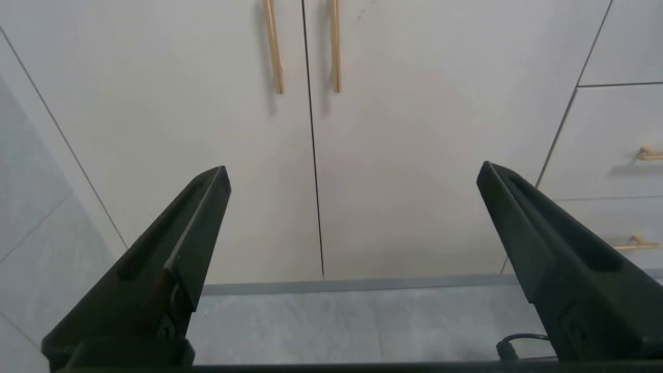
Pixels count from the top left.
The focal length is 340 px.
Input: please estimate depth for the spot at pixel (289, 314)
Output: 82.9 cm
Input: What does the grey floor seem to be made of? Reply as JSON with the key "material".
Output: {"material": "tile"}
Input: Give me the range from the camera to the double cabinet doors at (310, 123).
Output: 52.1 cm
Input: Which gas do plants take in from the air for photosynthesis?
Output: Carbon dioxide
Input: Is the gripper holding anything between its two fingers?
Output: No, nothing is held.
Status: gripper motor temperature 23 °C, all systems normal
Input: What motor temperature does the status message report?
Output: 23 °C
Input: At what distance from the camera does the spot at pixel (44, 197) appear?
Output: 53.0 cm
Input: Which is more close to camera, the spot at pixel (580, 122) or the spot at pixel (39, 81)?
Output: the spot at pixel (39, 81)
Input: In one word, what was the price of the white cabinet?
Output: Unknown
